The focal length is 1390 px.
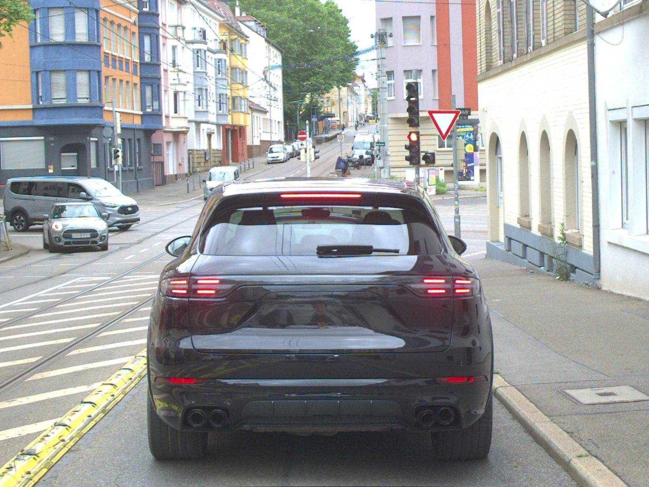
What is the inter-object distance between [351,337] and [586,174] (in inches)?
666

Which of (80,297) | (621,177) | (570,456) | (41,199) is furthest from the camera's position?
(41,199)

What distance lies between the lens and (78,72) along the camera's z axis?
7447 cm

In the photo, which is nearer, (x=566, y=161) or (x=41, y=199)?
(x=566, y=161)

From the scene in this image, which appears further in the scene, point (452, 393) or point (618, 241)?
point (618, 241)

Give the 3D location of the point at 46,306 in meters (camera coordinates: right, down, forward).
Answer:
(-4.35, 0.97, 21.80)

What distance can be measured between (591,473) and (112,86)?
70956 millimetres

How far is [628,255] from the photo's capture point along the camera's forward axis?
19.6 metres

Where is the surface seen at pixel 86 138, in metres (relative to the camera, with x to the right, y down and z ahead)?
(-12.93, -5.68, 75.57)

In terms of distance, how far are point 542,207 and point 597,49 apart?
616 centimetres

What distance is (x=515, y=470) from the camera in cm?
761

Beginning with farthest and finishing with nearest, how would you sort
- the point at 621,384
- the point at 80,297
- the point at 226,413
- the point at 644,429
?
the point at 80,297 → the point at 621,384 → the point at 644,429 → the point at 226,413

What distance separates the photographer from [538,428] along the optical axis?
30.2 feet

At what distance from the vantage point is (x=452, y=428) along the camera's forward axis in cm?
737

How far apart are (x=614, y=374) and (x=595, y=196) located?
11011mm

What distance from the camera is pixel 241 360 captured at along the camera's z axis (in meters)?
7.29

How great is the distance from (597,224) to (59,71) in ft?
184

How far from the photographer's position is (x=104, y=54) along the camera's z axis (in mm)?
74951

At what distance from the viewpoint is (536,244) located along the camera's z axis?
28484 mm

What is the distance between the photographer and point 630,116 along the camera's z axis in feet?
63.3

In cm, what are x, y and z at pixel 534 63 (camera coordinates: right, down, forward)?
(420, -358, 2778)

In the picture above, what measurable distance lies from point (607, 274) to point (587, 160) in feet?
10.8

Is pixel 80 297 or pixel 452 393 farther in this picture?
pixel 80 297
